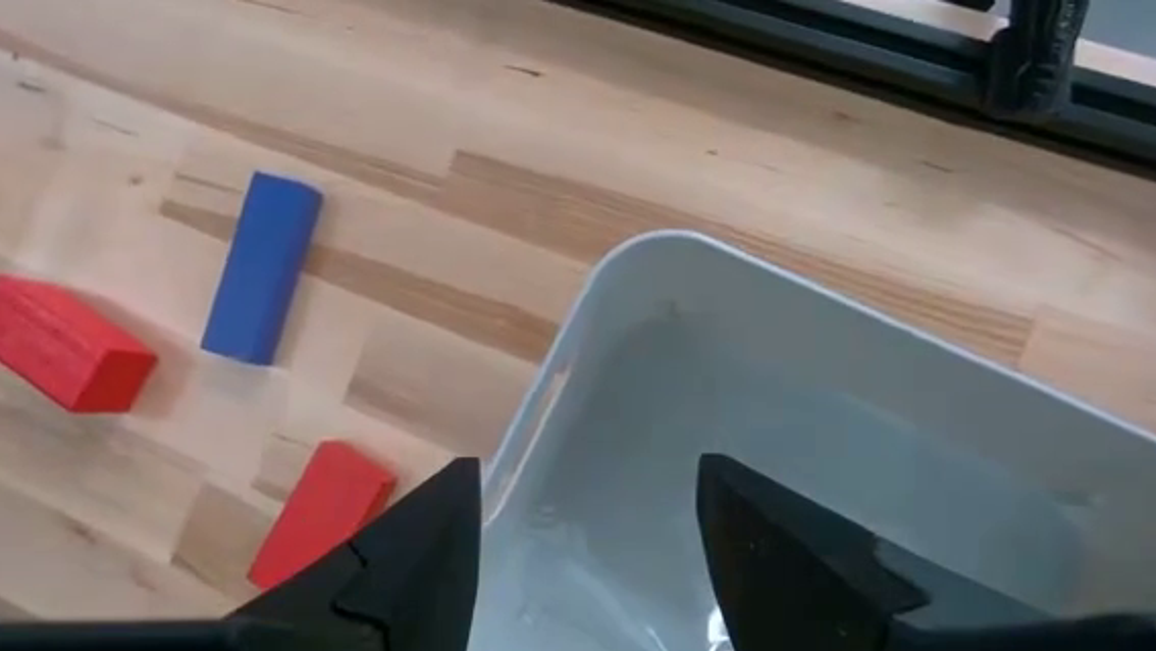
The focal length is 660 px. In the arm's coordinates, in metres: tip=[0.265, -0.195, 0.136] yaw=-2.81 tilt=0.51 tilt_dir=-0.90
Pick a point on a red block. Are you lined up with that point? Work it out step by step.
Red block: pixel (35, 327)
Going straight down, the gripper lands at: (632, 462)
Gap right in the image ≈ -0.231 m
Gap up in the image ≈ 0.051 m
Image right, in the arm's axes = (cos(yaw), sin(yaw)) = (cos(-2.81), sin(-2.81)) = (-0.946, -0.326)
Image up, in the arm's axes = (-sin(yaw), cos(yaw)) = (0.326, -0.946)
Move = gap right * image right + gap up * image up = -0.231 * (-0.946, -0.326) + 0.051 * (0.326, -0.946) = (0.235, 0.027) m
Goal = tip + move = (0.265, -0.195) + (0.235, 0.027) = (0.500, -0.168) m
Length of the move = sqrt(0.235^2 + 0.027^2) = 0.237 m
Lined up (within 0.02 m)? 0.237 >= 0.02, so no
